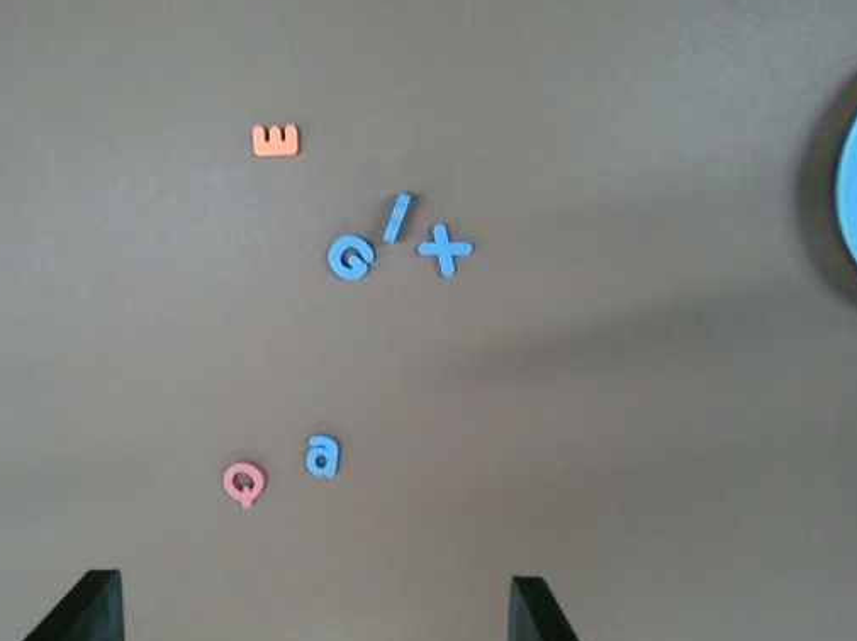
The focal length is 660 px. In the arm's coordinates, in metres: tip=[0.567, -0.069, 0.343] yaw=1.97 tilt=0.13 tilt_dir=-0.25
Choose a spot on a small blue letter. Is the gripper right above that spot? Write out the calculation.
Small blue letter: pixel (324, 453)
Going straight down, the gripper lands at: (379, 355)
Gap right in the image ≈ -0.045 m
Gap up in the image ≈ -0.078 m
Image right, in the arm's axes = (cos(yaw), sin(yaw)) = (cos(1.97), sin(1.97)) = (-0.389, 0.921)
Image up, in the arm's axes = (-sin(yaw), cos(yaw)) = (-0.921, -0.389)
Move = gap right × image right + gap up × image up = -0.045 × (-0.389, 0.921) + (-0.078) × (-0.921, -0.389) = (0.089, -0.011) m
Goal = tip + move = (0.567, -0.069) + (0.089, -0.011) = (0.656, -0.080) m
Distance to move = √(0.089² + (-0.011)²) = 0.090 m
Lined up (within 0.02 m)? 0.090 ≥ 0.02, so no
